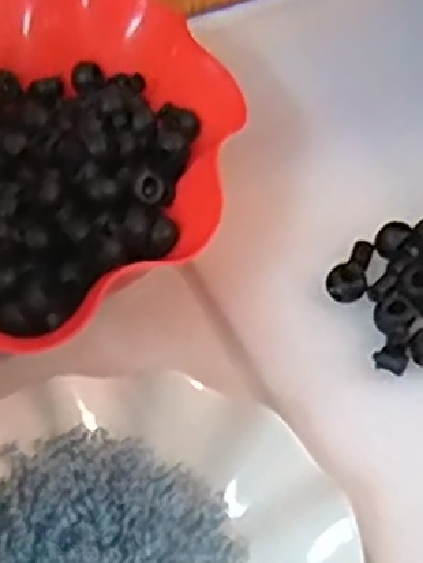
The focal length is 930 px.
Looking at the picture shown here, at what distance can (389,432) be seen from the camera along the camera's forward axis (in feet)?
1.30

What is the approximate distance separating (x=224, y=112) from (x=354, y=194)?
86 mm

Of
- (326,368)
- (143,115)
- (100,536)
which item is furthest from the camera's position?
(143,115)

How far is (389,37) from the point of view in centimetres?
53.7

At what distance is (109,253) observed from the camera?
15.58 inches

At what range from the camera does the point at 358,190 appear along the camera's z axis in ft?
1.62

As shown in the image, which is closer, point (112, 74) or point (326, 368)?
point (326, 368)

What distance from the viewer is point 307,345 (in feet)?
1.39

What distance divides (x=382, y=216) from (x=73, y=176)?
15.5 cm

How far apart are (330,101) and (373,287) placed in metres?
0.13

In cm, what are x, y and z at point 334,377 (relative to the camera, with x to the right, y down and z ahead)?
(5.4, 4.2, 41.0)

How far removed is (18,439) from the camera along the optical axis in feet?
1.26

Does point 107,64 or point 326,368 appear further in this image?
point 107,64

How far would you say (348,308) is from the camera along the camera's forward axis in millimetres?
434

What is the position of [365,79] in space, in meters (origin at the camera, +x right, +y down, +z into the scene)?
(0.081, -0.106, 0.526)

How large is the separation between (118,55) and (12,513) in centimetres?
25.7

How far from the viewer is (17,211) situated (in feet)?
1.36

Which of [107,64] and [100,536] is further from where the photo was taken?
[107,64]

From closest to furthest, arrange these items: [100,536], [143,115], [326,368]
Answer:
[100,536], [326,368], [143,115]

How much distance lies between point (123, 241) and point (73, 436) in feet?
0.28

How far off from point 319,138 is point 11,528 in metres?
0.27

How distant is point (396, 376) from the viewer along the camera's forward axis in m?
0.41

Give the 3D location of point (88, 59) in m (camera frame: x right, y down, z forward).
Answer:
(-0.067, -0.117, 0.513)
